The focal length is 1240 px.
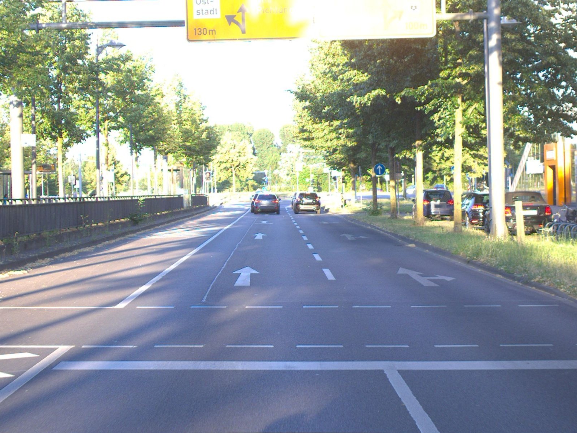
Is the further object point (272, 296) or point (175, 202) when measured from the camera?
point (175, 202)

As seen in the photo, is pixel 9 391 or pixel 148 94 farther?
pixel 148 94

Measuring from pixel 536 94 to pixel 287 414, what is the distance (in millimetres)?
30280

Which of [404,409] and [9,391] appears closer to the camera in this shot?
[404,409]

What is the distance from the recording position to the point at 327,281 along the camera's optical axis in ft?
65.9

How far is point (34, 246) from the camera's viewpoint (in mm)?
27571

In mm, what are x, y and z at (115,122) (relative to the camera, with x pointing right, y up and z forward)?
(-6578, 3566, 46961)

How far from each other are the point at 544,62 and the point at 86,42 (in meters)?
13.5

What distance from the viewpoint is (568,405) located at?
8.82 meters

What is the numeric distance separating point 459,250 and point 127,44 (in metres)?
17.6

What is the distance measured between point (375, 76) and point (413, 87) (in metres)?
5.95

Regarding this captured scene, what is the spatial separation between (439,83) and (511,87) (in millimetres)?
2298

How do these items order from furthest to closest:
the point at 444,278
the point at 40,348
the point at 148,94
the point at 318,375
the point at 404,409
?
the point at 148,94 > the point at 444,278 > the point at 40,348 > the point at 318,375 > the point at 404,409

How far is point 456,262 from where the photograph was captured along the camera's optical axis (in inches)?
1028

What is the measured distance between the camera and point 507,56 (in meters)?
31.6

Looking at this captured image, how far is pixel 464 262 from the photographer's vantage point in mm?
26015

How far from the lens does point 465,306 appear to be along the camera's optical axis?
1581 cm

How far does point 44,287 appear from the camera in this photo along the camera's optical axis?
19.1 metres

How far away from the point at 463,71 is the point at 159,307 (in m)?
22.9

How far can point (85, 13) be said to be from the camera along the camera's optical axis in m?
36.0

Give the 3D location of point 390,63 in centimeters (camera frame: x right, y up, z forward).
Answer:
(310, 465, 3774)

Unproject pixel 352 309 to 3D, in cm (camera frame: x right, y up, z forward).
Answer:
(82, -117, 1568)

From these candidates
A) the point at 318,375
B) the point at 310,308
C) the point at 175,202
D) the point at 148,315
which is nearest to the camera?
the point at 318,375
